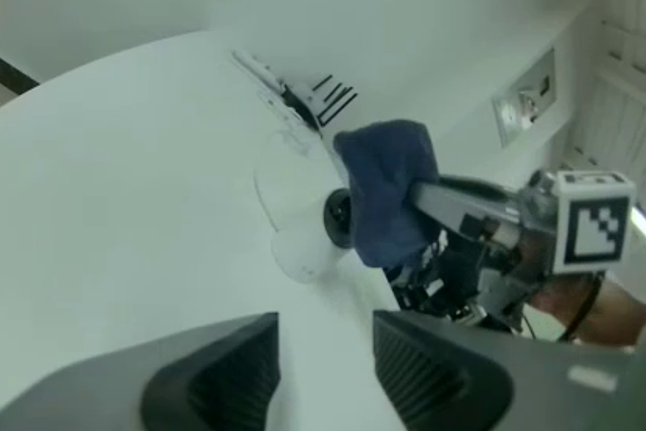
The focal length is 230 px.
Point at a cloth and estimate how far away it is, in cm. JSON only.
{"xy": [389, 185], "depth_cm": 21.8}
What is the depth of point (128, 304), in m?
0.12
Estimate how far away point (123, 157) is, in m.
0.18
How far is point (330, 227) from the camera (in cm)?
23.6
